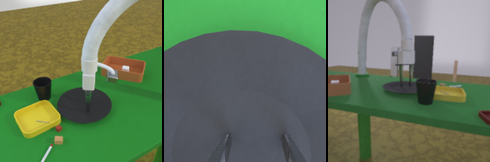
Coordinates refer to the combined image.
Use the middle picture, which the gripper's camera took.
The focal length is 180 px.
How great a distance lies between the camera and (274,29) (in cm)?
14.7

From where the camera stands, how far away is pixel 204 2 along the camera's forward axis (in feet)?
0.481

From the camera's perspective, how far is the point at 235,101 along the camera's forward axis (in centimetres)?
15.6

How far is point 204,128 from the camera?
0.163 m

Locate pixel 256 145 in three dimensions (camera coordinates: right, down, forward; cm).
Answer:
(1.0, 5.9, 16.3)

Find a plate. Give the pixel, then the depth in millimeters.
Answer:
[245,105], 156 millimeters

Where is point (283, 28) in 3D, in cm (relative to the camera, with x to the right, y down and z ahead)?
(3.2, -4.4, 14.6)

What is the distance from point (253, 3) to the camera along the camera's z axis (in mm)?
144

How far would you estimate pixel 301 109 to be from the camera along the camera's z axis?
0.495 feet

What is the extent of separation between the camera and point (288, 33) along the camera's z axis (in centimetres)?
14.7

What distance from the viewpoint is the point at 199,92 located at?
0.154 metres
